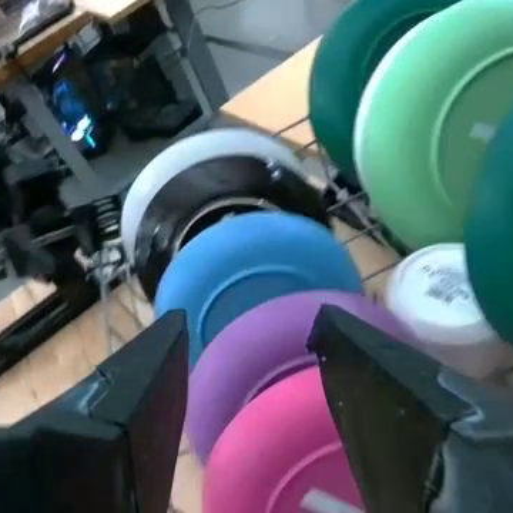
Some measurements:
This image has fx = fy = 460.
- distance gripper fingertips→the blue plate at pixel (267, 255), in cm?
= 27.5
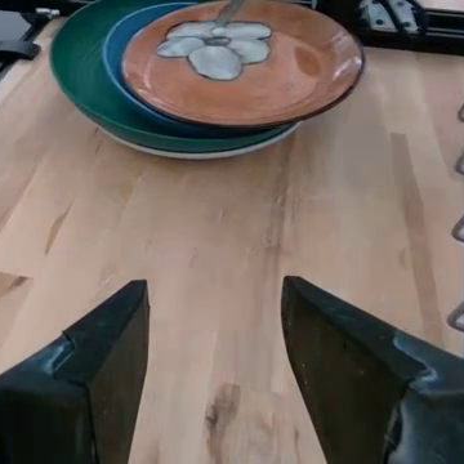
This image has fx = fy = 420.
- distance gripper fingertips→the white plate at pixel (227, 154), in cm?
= 24.8
